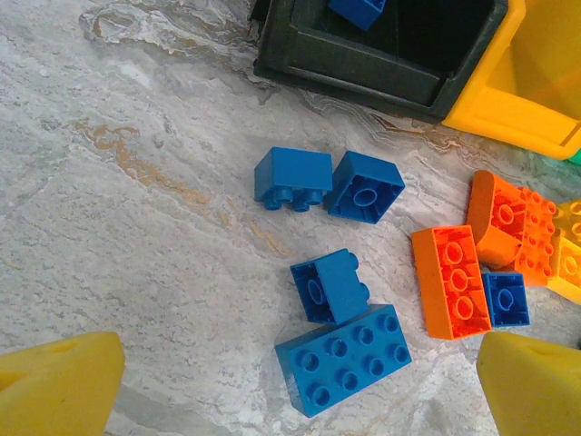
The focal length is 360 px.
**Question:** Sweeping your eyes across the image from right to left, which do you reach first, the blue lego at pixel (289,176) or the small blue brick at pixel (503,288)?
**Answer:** the small blue brick

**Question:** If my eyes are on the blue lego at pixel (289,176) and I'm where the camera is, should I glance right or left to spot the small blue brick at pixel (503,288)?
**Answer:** right

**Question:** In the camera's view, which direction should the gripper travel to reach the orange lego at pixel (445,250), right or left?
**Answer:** right

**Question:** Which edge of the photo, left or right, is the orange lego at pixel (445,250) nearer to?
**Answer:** right

